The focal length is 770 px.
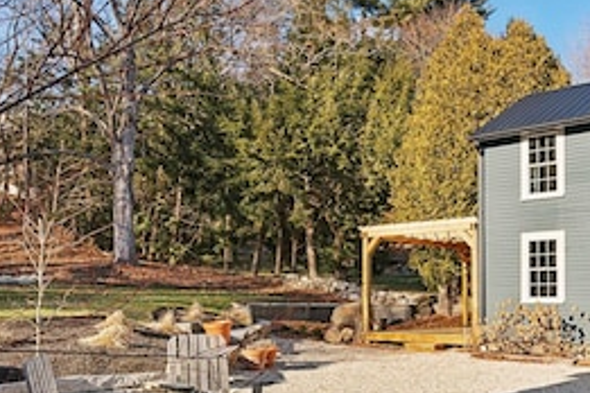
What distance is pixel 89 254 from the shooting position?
20.3 m

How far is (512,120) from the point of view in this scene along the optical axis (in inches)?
598

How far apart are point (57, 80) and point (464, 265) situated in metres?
15.2

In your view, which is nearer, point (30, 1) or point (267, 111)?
point (30, 1)

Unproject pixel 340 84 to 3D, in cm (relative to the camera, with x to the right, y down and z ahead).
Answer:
(152, -347, 2463)

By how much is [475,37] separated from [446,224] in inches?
252

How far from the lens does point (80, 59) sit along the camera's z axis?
4.84ft

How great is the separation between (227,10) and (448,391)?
8270 millimetres

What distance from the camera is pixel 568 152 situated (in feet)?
45.9

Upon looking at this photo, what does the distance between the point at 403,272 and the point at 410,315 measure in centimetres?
1148

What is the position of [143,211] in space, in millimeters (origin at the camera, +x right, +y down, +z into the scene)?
(-4745, 550, 25993)

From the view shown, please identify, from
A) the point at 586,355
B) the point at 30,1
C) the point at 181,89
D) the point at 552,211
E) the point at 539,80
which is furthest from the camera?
the point at 181,89

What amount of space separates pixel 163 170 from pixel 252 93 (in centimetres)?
373

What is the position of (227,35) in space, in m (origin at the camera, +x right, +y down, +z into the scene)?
(-0.15, -0.37, 1.87)

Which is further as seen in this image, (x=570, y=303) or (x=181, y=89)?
(x=181, y=89)

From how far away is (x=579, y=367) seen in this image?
1116 cm

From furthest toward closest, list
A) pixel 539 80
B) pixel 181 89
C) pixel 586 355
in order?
pixel 181 89 → pixel 539 80 → pixel 586 355

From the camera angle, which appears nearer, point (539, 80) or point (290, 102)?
point (539, 80)

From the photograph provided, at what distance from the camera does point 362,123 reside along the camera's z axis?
24389 millimetres

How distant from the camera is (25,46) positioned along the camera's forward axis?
154 cm

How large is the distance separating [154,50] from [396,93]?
73.7 ft

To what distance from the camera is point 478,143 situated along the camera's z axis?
15621mm

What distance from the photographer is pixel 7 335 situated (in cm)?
1120
